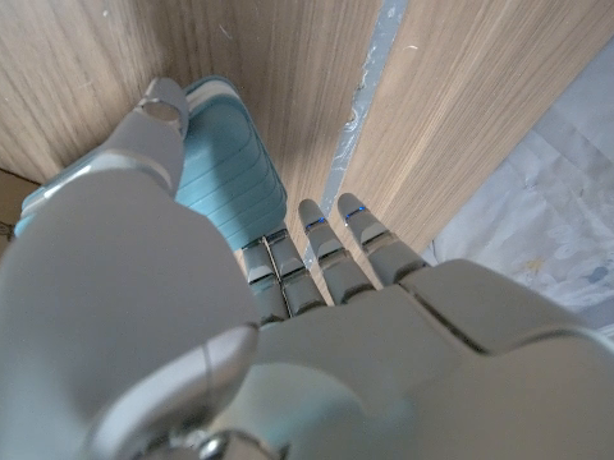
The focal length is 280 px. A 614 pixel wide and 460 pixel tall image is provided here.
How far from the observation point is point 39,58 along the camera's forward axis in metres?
0.117

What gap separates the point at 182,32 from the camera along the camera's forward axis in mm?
138

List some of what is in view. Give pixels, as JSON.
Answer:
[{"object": "case", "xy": [229, 166]}]

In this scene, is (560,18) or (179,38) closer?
(179,38)

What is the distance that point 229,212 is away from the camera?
13.2cm

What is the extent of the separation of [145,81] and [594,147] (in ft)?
1.386

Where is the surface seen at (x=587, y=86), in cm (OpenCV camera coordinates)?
(28.2, -13.4, 33.0)

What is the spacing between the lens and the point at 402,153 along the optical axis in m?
0.300

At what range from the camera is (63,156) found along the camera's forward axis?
0.151 m

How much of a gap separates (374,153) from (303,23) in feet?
0.456

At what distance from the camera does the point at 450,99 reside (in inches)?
10.63

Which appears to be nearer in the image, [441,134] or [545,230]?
[441,134]

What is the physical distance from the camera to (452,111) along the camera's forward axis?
0.285m

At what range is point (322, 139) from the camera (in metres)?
0.236

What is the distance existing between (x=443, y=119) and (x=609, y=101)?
0.167 metres

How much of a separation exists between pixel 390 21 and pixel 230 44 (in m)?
0.103

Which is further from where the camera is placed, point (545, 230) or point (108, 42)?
point (545, 230)

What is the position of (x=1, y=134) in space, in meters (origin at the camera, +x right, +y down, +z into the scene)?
(-0.157, -0.045, 0.130)
